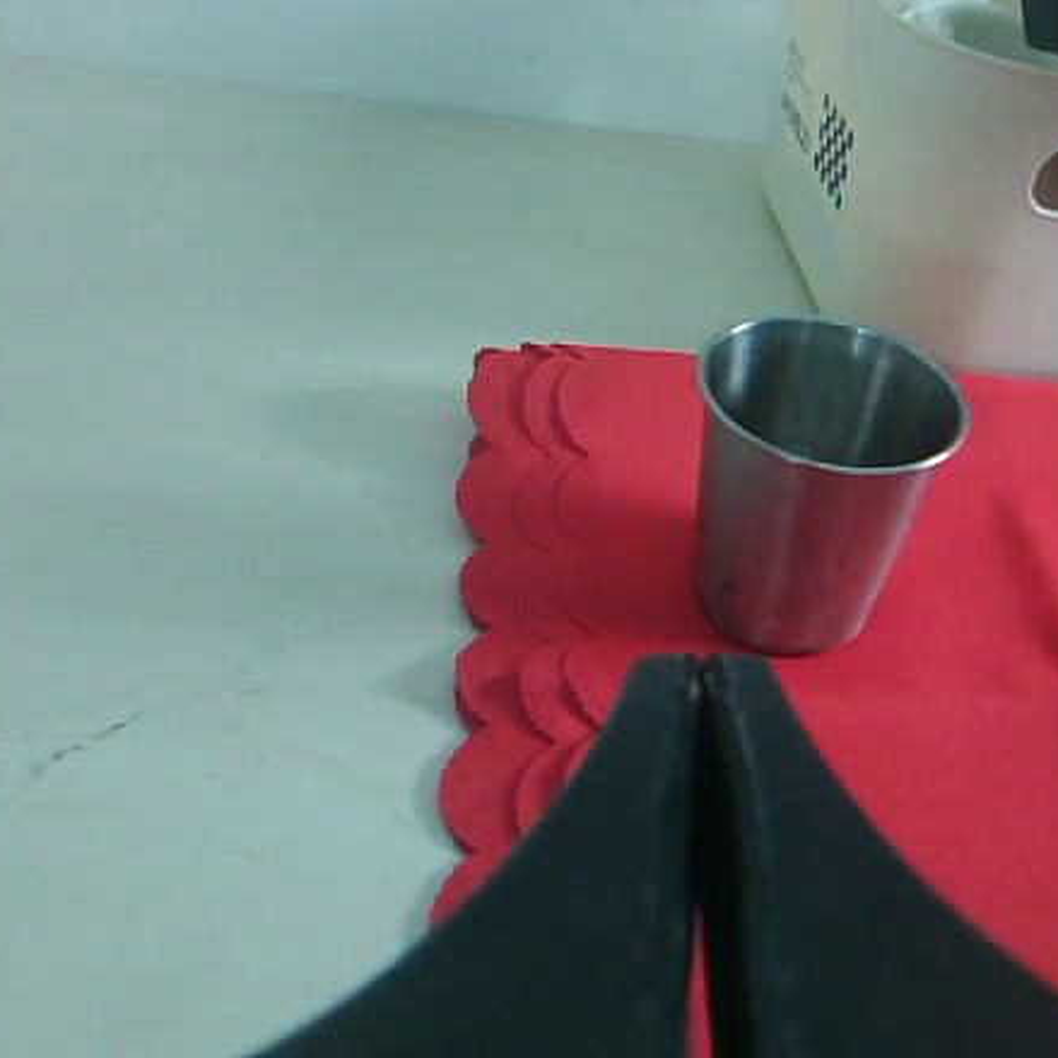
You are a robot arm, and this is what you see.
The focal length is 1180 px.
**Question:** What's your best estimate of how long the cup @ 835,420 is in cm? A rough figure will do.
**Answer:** It comes to about 10 centimetres.

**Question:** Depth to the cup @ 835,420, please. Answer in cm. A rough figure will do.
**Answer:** Close to 36 centimetres.

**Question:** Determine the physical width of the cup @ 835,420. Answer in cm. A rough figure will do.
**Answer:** Around 6 centimetres across.

